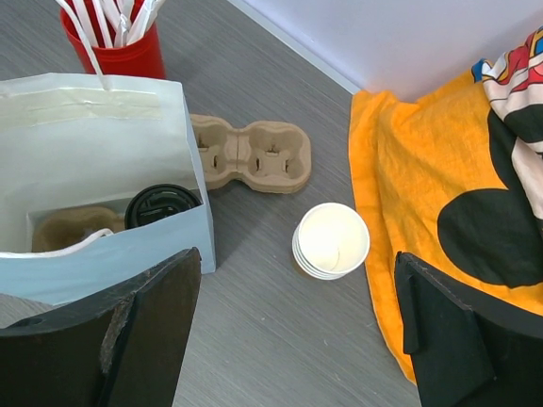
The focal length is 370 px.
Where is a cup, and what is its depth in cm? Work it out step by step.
Position in the image: (332, 241)
Opposite edges: (303, 269), (357, 214)
Apparent size = √((357 - 303)² + (269 - 214)²) = 77 px
Physical size ≈ 9.4 cm
Depth = focal length × physical size / apparent size = 370 × 9.4 / 77 = 45.2 cm
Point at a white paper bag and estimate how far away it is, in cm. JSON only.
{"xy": [82, 142], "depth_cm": 36.8}
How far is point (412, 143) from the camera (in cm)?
51.2
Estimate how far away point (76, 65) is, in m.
0.584
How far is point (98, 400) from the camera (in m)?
0.076
